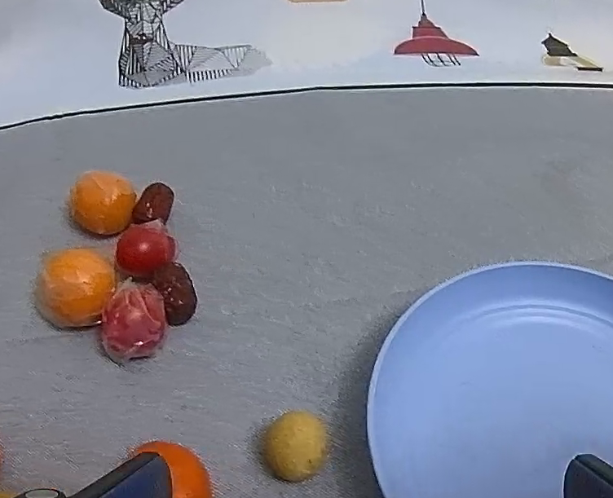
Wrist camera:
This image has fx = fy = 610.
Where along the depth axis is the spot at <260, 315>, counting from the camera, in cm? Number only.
30.3
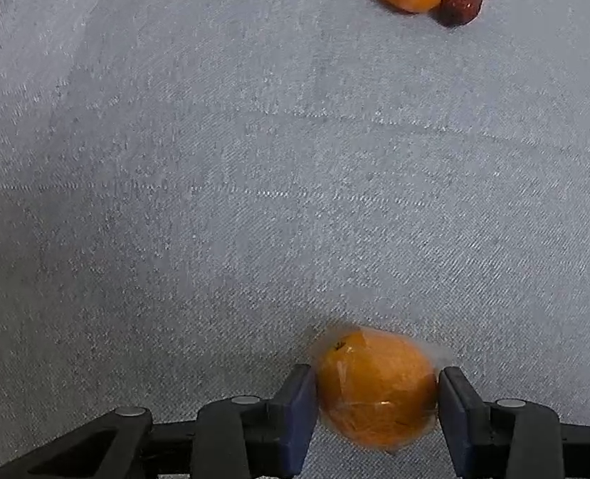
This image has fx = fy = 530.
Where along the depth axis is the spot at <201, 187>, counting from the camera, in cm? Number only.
20.5
